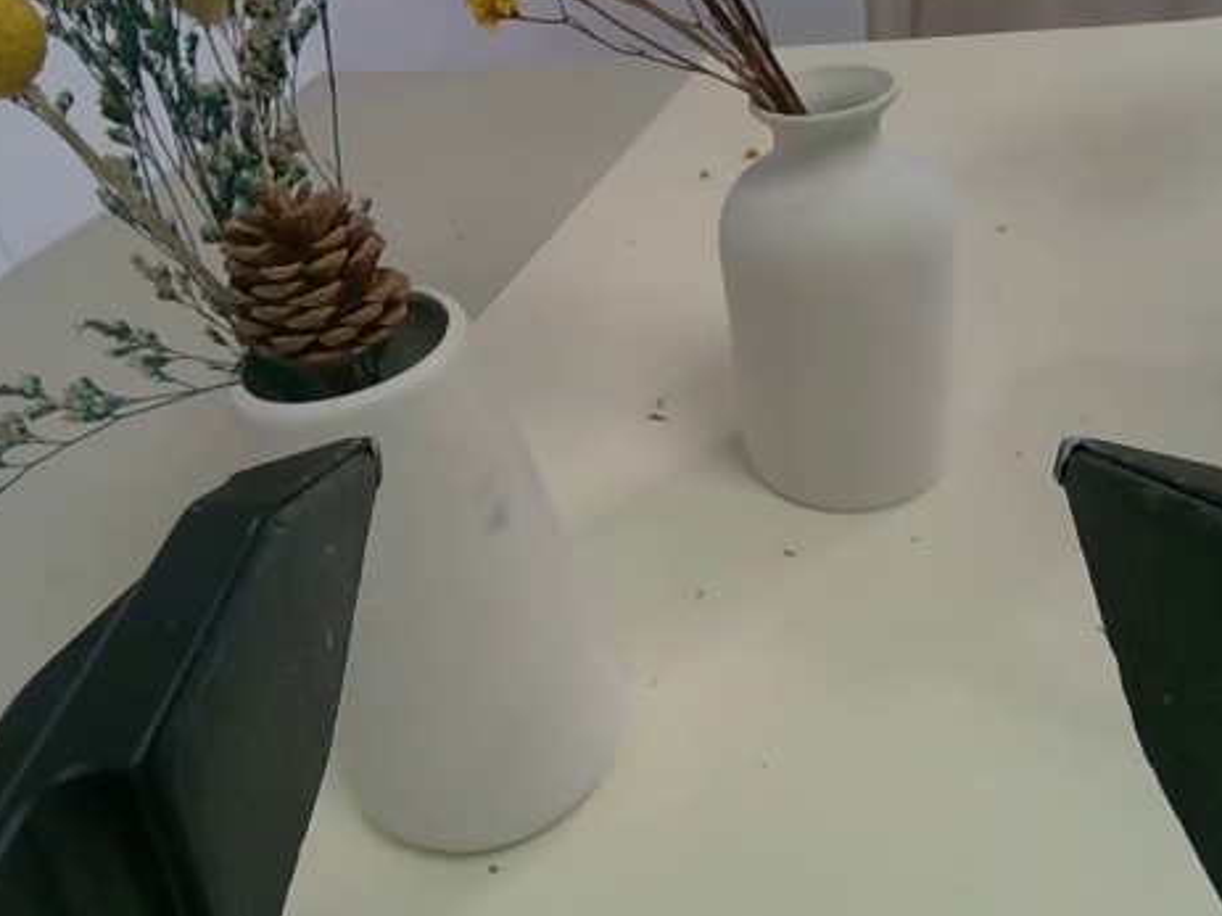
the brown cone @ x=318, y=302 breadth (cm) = 3.3
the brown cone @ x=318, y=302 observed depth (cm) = 21.1
